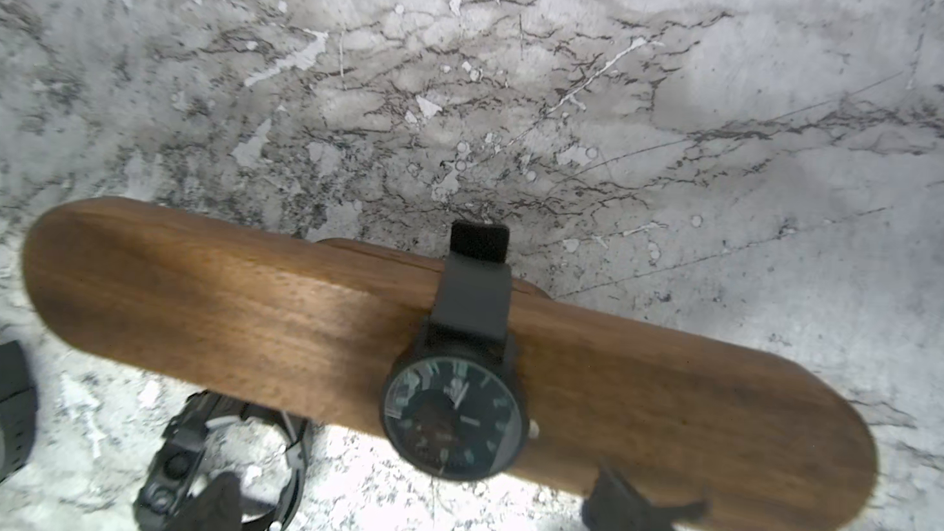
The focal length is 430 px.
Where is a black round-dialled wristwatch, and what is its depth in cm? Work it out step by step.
Pixel: (453, 400)
Endpoints: (397, 358), (515, 345)
Size in the image = sqrt((515 - 397)**2 + (358 - 345)**2) = 119 px
Actual size ~ 3.2 cm
Distance from the camera = focal length * actual size / size in the image = 430 * 3.2 / 119 = 11.6 cm
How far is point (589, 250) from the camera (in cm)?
20.2
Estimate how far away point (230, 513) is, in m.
0.091
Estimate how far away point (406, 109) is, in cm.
21.2
